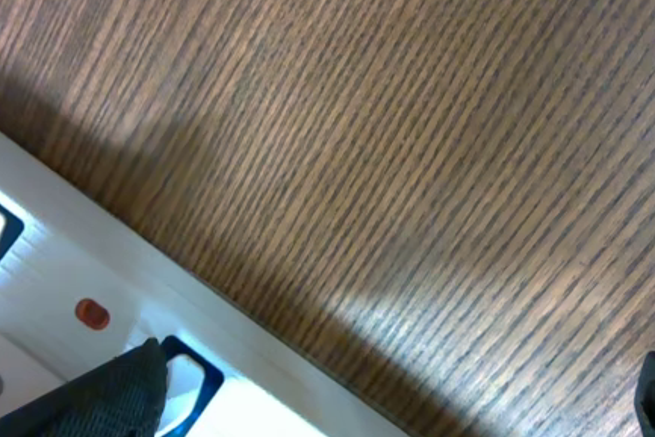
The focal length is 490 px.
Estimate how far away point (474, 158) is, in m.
0.103
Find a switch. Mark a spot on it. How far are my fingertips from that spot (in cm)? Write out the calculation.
Where the fingertips would meet: pixel (401, 373), depth ≈ 9.5 cm
Switch: pixel (186, 374), depth ≈ 10.0 cm
Ahead = object depth - fingertip depth = 10.0 - 9.5 = 0.5 cm
Right of the fingertips ≈ -4.4 cm
Down from the fingertips ≈ 0.2 cm
Total distance = √(ahead² + right² + down²) = √(0.5² + (-4.4)² + 0.2²) = 4.4 cm
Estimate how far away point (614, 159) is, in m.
0.098
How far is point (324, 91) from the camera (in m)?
0.106
